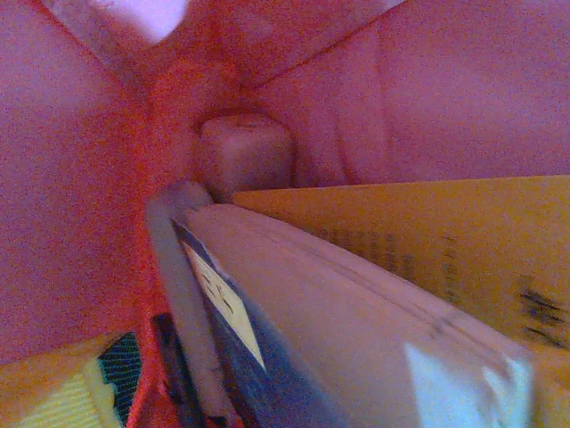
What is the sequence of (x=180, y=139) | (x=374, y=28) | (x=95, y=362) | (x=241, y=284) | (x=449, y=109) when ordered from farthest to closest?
(x=180, y=139) → (x=374, y=28) → (x=449, y=109) → (x=241, y=284) → (x=95, y=362)

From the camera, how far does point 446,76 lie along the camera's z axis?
125 millimetres

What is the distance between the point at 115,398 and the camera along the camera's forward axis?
0.083 m

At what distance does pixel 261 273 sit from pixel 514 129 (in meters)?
0.092

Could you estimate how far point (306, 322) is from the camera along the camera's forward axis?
3.23 inches

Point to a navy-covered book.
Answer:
(240,358)

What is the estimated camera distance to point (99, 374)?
7.6 centimetres

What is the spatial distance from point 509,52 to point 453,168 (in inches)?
1.57

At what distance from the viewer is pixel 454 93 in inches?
4.84

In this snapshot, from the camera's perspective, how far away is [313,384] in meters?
0.075

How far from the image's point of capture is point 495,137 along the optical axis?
0.114 meters

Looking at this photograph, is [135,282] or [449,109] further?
[135,282]

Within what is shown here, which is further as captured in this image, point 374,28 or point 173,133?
point 173,133

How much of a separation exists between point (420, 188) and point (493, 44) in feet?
0.201

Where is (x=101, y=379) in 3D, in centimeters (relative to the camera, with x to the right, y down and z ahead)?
(-4.2, 3.7, 7.7)

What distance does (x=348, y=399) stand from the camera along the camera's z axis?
6.8 centimetres

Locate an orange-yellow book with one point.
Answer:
(427, 232)

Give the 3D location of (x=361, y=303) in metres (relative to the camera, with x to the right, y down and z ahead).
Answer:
(0.016, 0.020, 0.076)

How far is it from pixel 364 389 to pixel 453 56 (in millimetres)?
115
